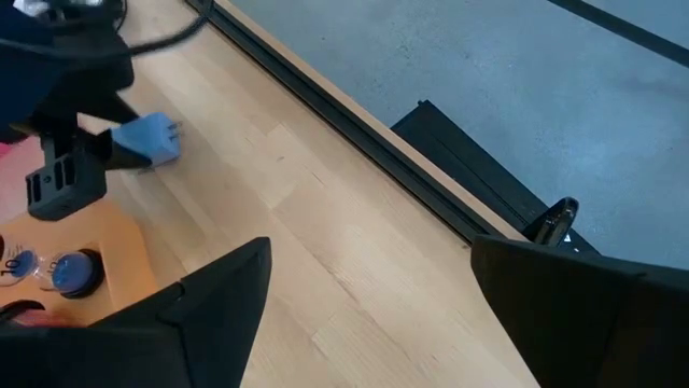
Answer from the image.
**What's the distance from my viewpoint to the spot at pixel 409,79? Answer in a sentence.**
It's 135.6 centimetres away.

**Is the spot at pixel 469,363 farther from the camera than the spot at pixel 492,23, or is it the other way around? Answer in a sentence.**
My answer is the spot at pixel 492,23.

**What's the spatial distance between the spot at pixel 556,358 and the spot at pixel 81,267? Tell me briefly.**
Roughly 37.0 centimetres.

**Distance of the spot at pixel 556,358 from camera < 3 centimetres? True or false?**
false

**distance from camera to the spot at pixel 242,28? Tell me briefly.**
About 39.7 centimetres.

